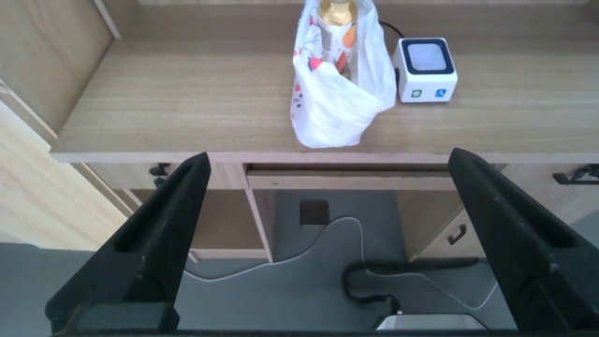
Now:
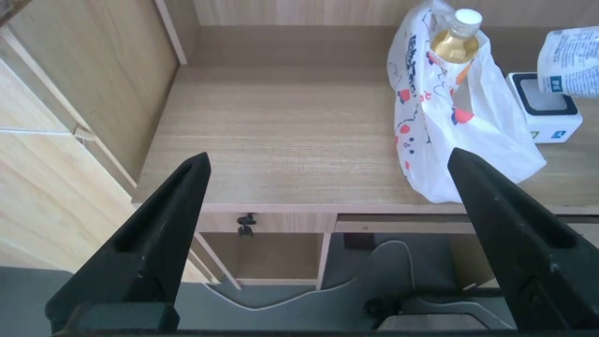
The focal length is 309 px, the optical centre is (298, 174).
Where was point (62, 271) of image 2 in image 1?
[27, 245]
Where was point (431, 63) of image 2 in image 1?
[311, 24]
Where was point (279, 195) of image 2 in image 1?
[181, 144]
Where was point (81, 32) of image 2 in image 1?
out of view
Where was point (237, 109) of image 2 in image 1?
[158, 76]
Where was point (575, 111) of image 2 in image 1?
[452, 70]
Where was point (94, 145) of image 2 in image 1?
[8, 97]
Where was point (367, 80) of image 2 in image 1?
[283, 50]
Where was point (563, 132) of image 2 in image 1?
[444, 90]
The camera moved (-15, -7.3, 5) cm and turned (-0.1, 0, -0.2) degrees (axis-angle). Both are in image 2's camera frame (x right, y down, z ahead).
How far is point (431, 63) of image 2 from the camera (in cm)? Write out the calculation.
In image 1: (311, 24)
Lens distortion: small
With the camera's turn undone = (311, 24) rotated by (0.1, 0, 0.2) degrees = (312, 23)
Shift in x = 312 − 431 = -119 px
Pixels from centre = 312 − 298 = 14 px
Depth = (focal length × move right − pixels from centre × move ahead) ÷ shift = (309 × (-15) − 14 × 5) ÷ (-119) = (-4635 − 70) ÷ (-119) = -4705 ÷ (-119) = 39.5 cm
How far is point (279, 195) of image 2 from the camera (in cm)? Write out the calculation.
In image 1: (181, 144)
Lens distortion: small
With the camera's turn undone = (181, 144) rotated by (0.1, 0, 0.2) degrees = (181, 143)
Shift in x = 181 − 279 = -98 px
Pixels from centre = 181 − 298 = -117 px
Depth = (focal length × move right − pixels from centre × move ahead) ÷ shift = (309 × (-15) − (-117) × 5) ÷ (-98) = (-4635 − (-585)) ÷ (-98) = -4050 ÷ (-98) = 41.3 cm
